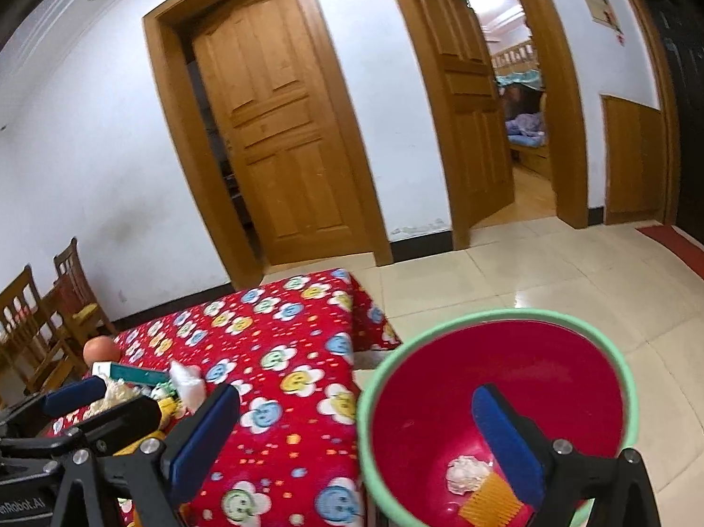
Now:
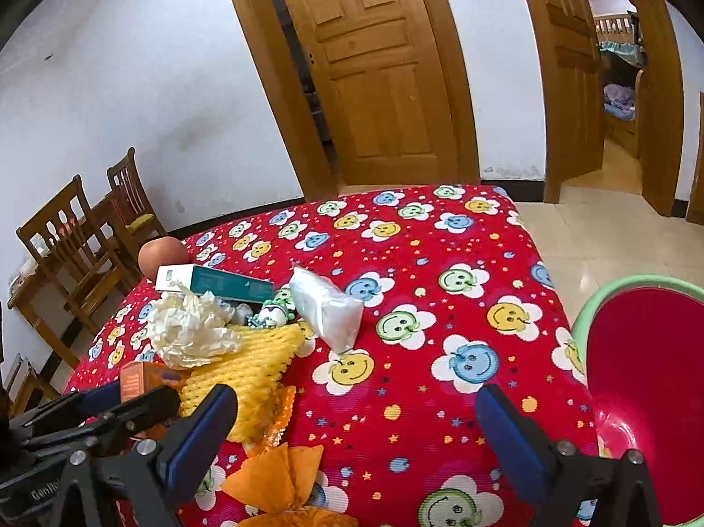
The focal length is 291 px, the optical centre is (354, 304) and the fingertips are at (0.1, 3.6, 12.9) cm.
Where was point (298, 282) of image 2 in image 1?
[174, 371]
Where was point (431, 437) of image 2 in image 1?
[233, 459]
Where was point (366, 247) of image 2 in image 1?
[226, 340]
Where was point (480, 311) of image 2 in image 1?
[278, 379]
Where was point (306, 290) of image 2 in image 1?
[177, 376]
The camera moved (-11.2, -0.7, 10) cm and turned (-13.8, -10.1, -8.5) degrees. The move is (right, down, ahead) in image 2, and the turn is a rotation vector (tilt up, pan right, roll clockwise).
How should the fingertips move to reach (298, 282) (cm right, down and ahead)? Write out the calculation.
Same point in image 1: (174, 371)
Lens distortion: too large to triangulate
Depth ≈ 20.4 cm
Right of the camera = (x − centre x) × depth ÷ focal length = (298 − 354) × 20.4 ÷ 291 = -3.9 cm
Down from the camera = (y − centre y) × depth ÷ focal length = (282 − 304) × 20.4 ÷ 291 = -1.5 cm
From the fingertips = (right, down, depth) − fingertips = (-3.9, -1.5, 20.4) − (0.1, 3.6, 12.9) = (-4.0, -5.1, 7.5) cm
Would the fingertips close on that exact spot? no
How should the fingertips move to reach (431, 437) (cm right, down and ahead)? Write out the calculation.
Same point in image 1: (233, 459)
Lens distortion: too large to triangulate
Depth ≈ 13.3 cm
Right of the camera ≈ 3.9 cm
Down from the camera ≈ 6.8 cm
From the fingertips = (right, down, depth) − fingertips = (3.9, 6.8, 13.3) − (0.1, 3.6, 12.9) = (3.8, 3.2, 0.4) cm
Would the fingertips close on that exact spot? no
